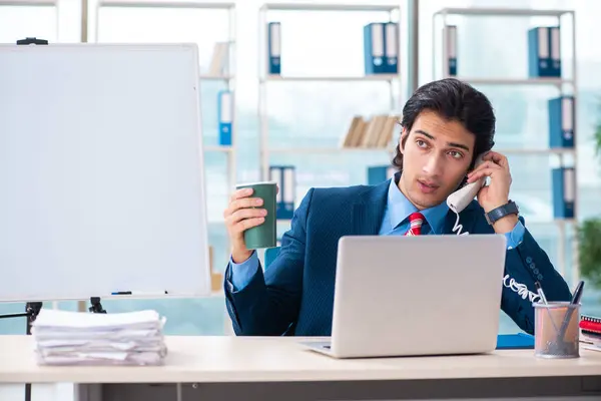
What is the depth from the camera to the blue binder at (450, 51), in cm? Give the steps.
Edge pixels: (449, 24), (450, 76)
Physical span across the line of sight ≈ 28.8 cm
Apparent span = √((450 - 449)² + (76 - 24)²) = 52 px
Focal length ≈ 920 px
Distance from the camera = focal length · physical span / apparent span = 920 · 28.8 / 52 = 509.5 cm
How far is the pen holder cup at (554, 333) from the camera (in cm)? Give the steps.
Edge pixels: (557, 301), (557, 358)
Physical span across the line of sight ≈ 10.3 cm
Apparent span = 358 - 301 = 57 px
Distance from the camera = focal length · physical span / apparent span = 920 · 10.3 / 57 = 166.2 cm
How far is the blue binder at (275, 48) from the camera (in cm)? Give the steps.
Edge pixels: (274, 21), (274, 74)
Physical span across the line of sight ≈ 28.4 cm
Apparent span = 74 - 21 = 53 px
Distance from the camera = focal length · physical span / apparent span = 920 · 28.4 / 53 = 493.0 cm
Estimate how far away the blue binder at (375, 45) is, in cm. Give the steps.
Edge pixels: (373, 22), (375, 73)
Physical span across the line of sight ≈ 27.9 cm
Apparent span = √((375 - 373)² + (73 - 22)²) = 51 px
Distance from the camera = focal length · physical span / apparent span = 920 · 27.9 / 51 = 503.3 cm
